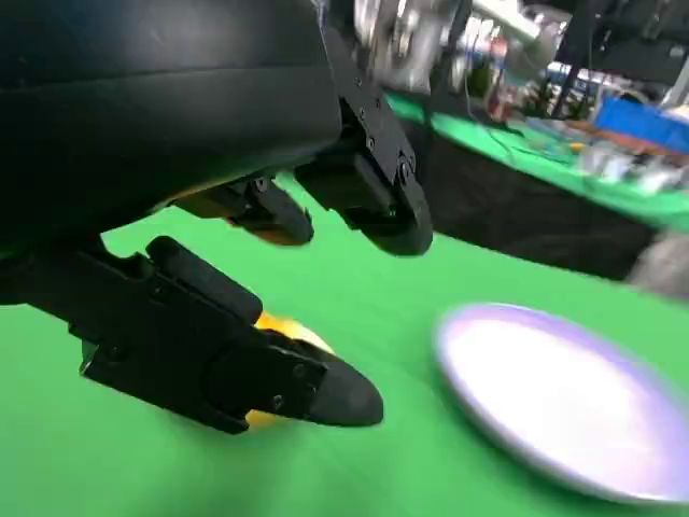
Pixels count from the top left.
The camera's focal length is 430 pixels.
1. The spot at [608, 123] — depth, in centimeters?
104.6 cm
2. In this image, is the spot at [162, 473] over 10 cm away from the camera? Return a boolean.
True
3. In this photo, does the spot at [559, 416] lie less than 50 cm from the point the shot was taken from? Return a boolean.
True
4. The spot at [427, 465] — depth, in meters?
0.251 m
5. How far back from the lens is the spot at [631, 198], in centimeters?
96.6 cm
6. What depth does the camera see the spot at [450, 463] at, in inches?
10.1 in
